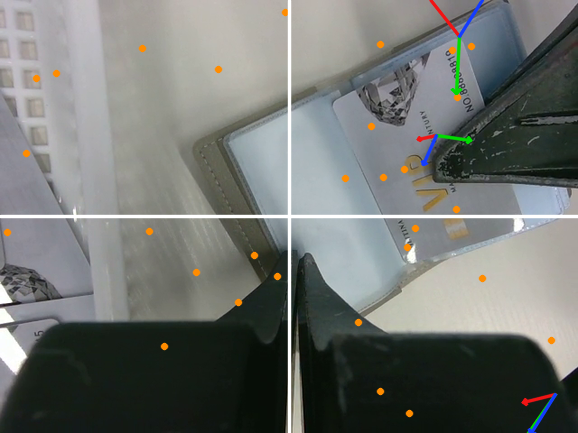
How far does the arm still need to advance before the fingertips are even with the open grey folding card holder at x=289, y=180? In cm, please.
approximately 2.6 centimeters
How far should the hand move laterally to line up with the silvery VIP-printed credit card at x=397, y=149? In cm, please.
4.4 centimeters right
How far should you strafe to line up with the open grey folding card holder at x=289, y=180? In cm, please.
0.3 centimeters left
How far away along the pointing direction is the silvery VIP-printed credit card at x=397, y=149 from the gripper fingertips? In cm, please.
approximately 4.0 centimeters
